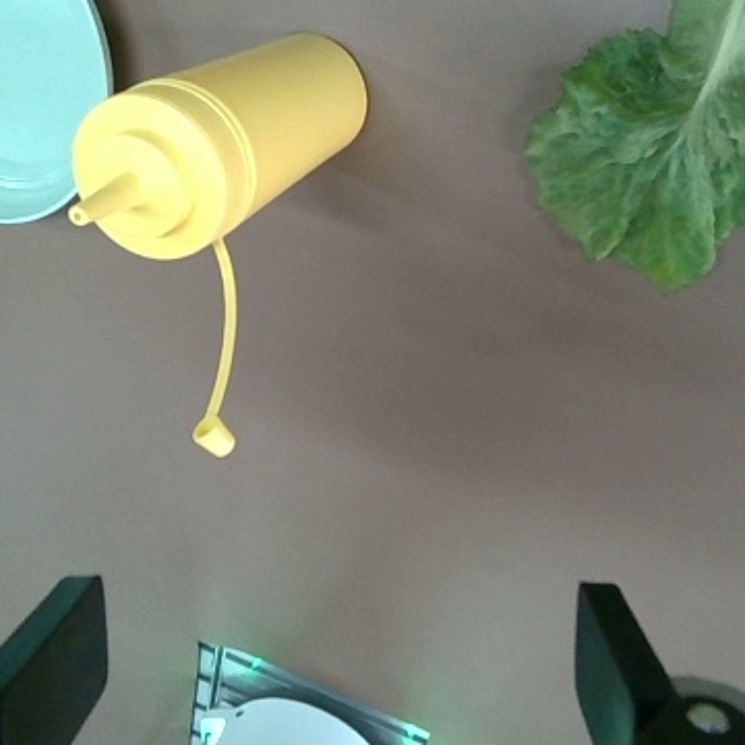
### If a person described the yellow squeeze bottle near (179,158) as being to the left of the green lettuce leaf here, did they get it right?
yes

### If you cut out the yellow squeeze bottle near (179,158) and the green lettuce leaf and pasted them in a row keeping their left-to-right order, which would be leftmost, the green lettuce leaf or the yellow squeeze bottle near (179,158)?
the yellow squeeze bottle

